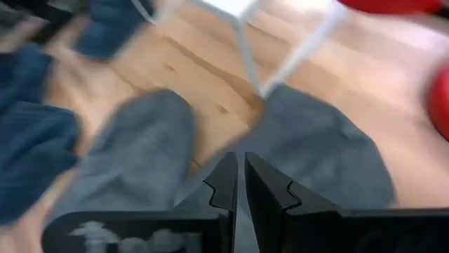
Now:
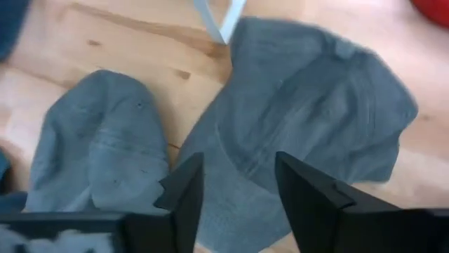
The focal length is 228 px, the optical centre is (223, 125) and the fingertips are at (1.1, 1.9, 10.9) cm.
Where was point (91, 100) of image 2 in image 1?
[151, 107]
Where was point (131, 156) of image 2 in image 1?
[162, 155]
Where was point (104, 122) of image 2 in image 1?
[154, 125]
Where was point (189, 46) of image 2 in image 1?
[236, 91]
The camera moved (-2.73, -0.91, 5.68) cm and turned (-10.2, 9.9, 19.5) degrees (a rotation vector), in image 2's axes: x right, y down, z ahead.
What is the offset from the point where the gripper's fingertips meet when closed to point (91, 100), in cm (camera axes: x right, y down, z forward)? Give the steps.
In image 1: (151, 107)
Lens distortion: small
With the camera's turn undone = (151, 107) rotated by (10.2, -9.9, -19.5) degrees = (94, 98)
Shift in x = 94 − 91 = 3 px, too small to triangulate
Depth by eye ≈ 25.6 cm
Right of the camera = (x − centre x) × depth / focal length = (91 − 223) × 25.6 / 228 = -14.8 cm
Down from the camera = (y − centre y) × depth / focal length = (100 − 125) × 25.6 / 228 = -2.8 cm
Offset = (right, down, depth) − fingertips = (-14.8, -2.8, 25.6) − (1.1, 1.9, 10.9) = (-15.9, -4.7, 14.7) cm
Is that point where the fingertips would close? no
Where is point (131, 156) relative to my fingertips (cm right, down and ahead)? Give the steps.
In image 1: (162, 155)
Lens distortion: small
With the camera's turn undone = (162, 155) rotated by (10.2, -9.9, -19.5) degrees = (127, 142)
Shift in y = 142 − 156 = -14 px
Pixels from centre = 142 − 125 = 17 px
Depth = (focal length × move down − pixels from centre × move ahead) / shift = (228 × (-0.91) − 17 × 5.68) / (-14) = (-207.48 − 96.56) / (-14) = -304.04 / (-14) = 21.7 cm
Right of the camera = (x − centre x) × depth / focal length = (131 − 223) × 21.7 / 228 = -8.8 cm
Down from the camera = (y − centre y) × depth / focal length = (156 − 125) × 21.7 / 228 = 3.0 cm
Offset = (right, down, depth) − fingertips = (-8.8, 3.0, 21.7) − (1.1, 1.9, 10.9) = (-9.9, 1.1, 10.8) cm
Is that point where the fingertips would close? no
